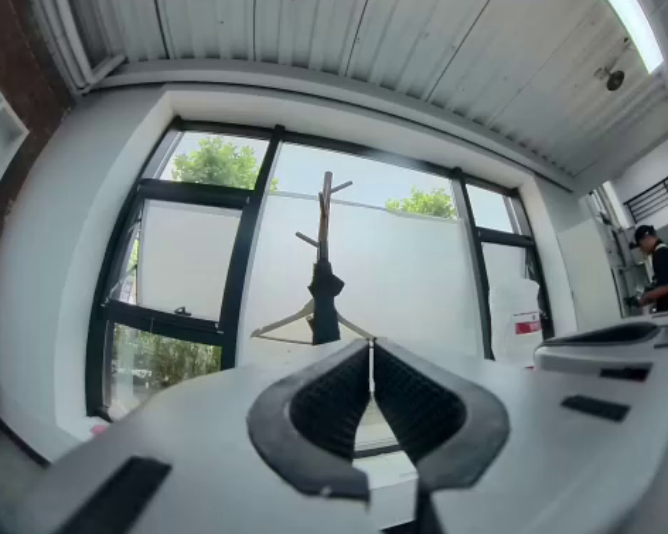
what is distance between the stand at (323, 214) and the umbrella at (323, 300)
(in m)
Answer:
0.30 meters
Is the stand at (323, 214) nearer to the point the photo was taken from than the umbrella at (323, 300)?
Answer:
no
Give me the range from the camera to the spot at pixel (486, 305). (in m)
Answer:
1.32 meters
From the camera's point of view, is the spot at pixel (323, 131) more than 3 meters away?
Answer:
no
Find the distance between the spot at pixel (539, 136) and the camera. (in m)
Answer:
1.27 meters
